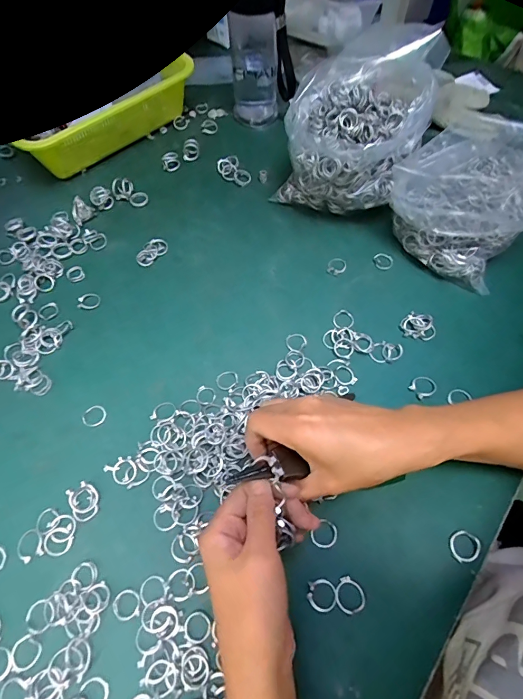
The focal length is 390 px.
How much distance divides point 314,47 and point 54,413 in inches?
26.34

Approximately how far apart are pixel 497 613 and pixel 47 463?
0.370m

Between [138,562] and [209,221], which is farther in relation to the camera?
[209,221]

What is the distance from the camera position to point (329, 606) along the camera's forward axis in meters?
0.303

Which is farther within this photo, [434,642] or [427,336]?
[427,336]

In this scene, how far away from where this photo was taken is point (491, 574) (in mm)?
350

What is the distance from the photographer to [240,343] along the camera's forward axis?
42.1 cm

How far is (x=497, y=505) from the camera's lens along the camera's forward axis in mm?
330

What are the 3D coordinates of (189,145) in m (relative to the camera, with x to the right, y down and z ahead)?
(-0.100, -0.283, 0.547)

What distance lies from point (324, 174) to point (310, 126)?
0.058 meters

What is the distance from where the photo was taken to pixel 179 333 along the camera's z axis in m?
0.424

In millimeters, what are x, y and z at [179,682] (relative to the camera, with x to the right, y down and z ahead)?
(-59, 236, 281)

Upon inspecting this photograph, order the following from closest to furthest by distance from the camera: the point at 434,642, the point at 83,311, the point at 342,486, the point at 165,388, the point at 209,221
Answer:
the point at 342,486 < the point at 434,642 < the point at 165,388 < the point at 83,311 < the point at 209,221

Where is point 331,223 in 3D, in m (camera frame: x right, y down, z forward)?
(0.089, -0.161, 0.503)

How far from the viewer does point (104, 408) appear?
0.386m

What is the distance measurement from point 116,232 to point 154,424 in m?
0.258

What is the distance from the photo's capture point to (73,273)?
462 mm

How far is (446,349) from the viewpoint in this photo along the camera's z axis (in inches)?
15.97

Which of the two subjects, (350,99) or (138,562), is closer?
(138,562)

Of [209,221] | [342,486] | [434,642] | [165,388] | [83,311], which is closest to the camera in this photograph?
[342,486]

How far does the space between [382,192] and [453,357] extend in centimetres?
20.6

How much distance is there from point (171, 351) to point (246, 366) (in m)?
0.081

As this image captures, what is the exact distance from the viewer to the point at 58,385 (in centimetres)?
39.8
